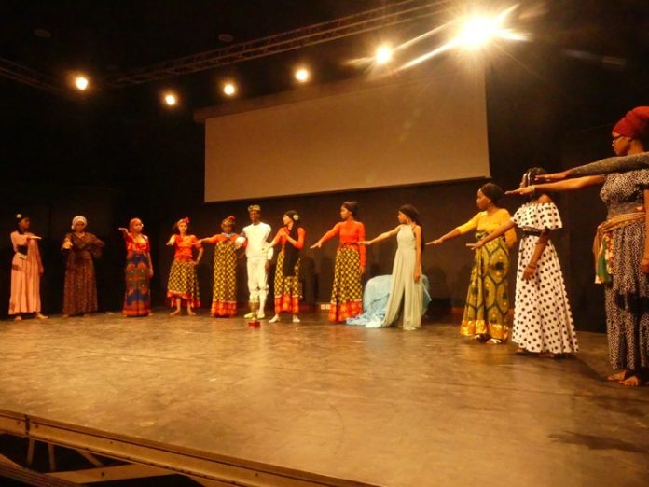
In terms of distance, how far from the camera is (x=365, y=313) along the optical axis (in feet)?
19.1

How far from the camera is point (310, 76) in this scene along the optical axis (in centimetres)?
667

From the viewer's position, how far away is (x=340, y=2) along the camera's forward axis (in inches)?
194

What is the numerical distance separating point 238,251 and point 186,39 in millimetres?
3137

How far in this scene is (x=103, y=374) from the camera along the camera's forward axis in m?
3.00

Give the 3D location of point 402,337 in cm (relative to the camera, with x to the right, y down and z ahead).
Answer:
(79, 95, 449)

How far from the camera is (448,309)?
20.9ft

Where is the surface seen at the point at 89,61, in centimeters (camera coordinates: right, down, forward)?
(-326, -254, 619)

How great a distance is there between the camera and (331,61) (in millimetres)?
6195

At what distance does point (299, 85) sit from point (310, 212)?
6.61ft

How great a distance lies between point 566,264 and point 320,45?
409 cm

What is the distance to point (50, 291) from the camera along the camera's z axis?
750 cm

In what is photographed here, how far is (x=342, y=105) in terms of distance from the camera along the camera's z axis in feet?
22.5

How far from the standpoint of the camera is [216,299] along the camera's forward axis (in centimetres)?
659

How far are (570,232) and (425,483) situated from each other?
4496 millimetres

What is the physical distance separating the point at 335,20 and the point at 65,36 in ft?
11.0

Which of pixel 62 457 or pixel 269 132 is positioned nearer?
pixel 62 457

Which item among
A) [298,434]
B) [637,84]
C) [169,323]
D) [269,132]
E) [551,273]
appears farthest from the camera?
[269,132]

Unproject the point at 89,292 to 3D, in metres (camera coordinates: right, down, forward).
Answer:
(-3.74, 0.78, 7.09)

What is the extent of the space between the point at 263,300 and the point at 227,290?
75cm

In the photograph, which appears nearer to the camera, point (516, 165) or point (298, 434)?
point (298, 434)

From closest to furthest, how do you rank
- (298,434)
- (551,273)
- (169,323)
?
1. (298,434)
2. (551,273)
3. (169,323)

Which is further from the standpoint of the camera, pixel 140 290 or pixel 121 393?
pixel 140 290
